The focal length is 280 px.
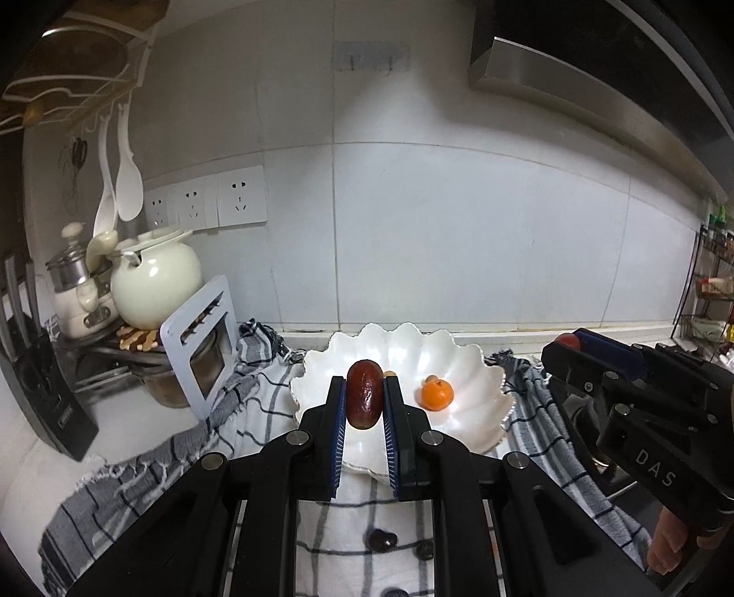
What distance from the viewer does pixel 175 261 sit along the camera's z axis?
326mm

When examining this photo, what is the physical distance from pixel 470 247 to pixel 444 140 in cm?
17.5

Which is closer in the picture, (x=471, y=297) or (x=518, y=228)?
(x=518, y=228)

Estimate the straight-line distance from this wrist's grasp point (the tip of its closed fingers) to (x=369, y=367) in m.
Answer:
0.012

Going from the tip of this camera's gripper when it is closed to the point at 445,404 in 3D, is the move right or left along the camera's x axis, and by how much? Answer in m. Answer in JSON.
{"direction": "right", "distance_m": 0.113}

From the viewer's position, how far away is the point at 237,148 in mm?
354

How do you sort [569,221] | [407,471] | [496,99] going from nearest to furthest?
[407,471]
[496,99]
[569,221]

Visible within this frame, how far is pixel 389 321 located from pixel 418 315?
5.3cm

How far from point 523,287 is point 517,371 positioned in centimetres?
15.4

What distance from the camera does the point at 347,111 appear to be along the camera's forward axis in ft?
1.092

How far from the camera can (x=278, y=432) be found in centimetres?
34.8

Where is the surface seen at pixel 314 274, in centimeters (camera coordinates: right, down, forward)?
(-8.1, -6.1, 45.3)

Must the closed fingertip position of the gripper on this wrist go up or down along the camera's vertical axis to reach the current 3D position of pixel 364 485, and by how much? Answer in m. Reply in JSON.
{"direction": "down", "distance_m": 0.164}

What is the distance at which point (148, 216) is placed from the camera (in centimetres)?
39.1

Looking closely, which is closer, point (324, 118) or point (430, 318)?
point (324, 118)

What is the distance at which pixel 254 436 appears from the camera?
0.333 m

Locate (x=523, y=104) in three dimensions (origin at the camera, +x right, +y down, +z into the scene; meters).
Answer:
(0.255, -0.330, 0.304)

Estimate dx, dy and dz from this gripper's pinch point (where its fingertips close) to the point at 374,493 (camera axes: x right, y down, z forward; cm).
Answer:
(1.3, 16.9, 13.9)

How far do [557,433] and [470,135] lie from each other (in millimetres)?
433

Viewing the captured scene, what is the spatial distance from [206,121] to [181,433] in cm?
47.6

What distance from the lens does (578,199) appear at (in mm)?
369

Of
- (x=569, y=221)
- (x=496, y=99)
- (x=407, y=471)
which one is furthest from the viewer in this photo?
(x=569, y=221)

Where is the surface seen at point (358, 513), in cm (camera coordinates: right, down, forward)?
(-0.6, 21.6, 24.7)

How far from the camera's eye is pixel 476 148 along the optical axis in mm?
349

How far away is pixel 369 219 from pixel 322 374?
0.239 meters

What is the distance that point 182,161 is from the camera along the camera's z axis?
35.5 cm

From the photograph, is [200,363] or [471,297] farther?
[471,297]
